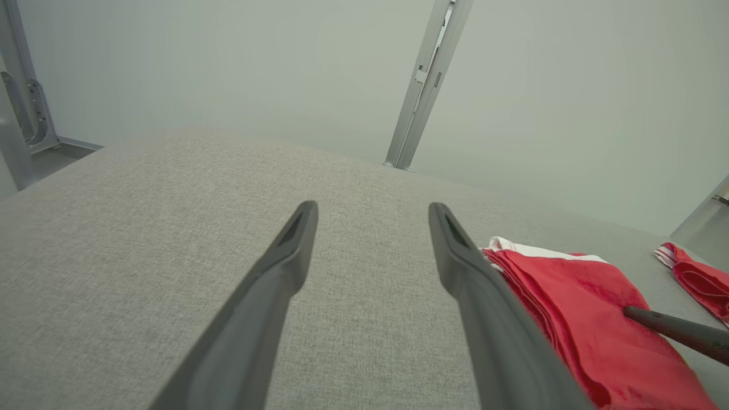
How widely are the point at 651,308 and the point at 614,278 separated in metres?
0.088

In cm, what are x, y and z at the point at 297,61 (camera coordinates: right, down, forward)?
(-16.2, -32.1, 66.0)

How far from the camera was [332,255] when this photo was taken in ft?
0.835

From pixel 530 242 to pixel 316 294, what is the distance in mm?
288

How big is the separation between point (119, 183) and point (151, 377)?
216 millimetres

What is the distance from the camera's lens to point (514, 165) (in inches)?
30.89

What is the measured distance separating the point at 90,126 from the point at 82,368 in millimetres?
928

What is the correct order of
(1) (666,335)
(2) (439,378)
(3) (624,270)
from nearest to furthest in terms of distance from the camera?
(2) (439,378), (1) (666,335), (3) (624,270)

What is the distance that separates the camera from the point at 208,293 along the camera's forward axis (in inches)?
7.79

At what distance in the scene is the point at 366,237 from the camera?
0.287 m

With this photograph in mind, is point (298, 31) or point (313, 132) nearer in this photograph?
point (298, 31)

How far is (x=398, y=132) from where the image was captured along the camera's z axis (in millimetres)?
744

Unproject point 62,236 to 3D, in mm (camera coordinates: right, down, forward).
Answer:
(-243, 34, 209)

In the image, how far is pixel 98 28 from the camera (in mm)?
626

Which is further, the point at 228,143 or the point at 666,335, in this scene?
the point at 228,143

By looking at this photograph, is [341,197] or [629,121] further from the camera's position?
[629,121]

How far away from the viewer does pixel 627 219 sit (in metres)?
0.866

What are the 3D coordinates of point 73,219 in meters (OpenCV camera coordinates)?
(-0.251, 0.021, 0.225)

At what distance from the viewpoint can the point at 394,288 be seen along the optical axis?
241 mm

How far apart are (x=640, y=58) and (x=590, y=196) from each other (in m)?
0.388

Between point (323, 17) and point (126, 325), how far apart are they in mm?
657

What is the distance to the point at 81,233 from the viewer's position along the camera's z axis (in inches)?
8.46

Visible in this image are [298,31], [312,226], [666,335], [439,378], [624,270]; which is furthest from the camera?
[298,31]
